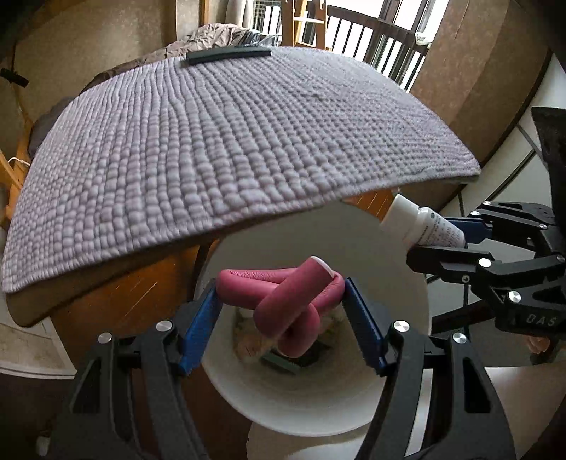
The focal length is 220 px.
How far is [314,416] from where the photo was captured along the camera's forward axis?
0.579 ft

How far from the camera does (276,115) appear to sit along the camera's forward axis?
0.204 meters

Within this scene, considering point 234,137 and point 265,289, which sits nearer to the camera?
point 265,289

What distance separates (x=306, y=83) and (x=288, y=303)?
11.72 inches

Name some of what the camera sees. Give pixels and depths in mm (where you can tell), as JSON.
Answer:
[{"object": "pink twisted foam roller", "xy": [286, 301], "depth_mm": 85}, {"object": "lilac quilted cover", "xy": [229, 141], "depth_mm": 176}, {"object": "dark flat case", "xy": [227, 54], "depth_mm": 287}, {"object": "white trash bin", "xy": [300, 400], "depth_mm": 215}, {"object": "railing", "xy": [371, 32]}, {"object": "pill bottle", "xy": [421, 227], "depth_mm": 126}]

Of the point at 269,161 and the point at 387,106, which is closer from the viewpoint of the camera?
the point at 269,161

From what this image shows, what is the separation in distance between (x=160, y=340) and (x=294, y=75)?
13.95 inches

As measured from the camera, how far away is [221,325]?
0.257 metres

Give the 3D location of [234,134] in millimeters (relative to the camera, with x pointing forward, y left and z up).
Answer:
(182, 42, 89)

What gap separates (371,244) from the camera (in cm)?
26.7

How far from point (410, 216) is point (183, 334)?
0.146m

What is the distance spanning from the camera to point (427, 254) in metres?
0.124

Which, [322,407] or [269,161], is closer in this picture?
[269,161]

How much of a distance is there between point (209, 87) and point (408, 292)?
0.369 metres

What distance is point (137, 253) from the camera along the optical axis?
0.400 feet

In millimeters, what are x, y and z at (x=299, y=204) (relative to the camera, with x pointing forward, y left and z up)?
(153, -14, 19)

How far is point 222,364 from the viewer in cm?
19.6

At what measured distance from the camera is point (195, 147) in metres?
0.169
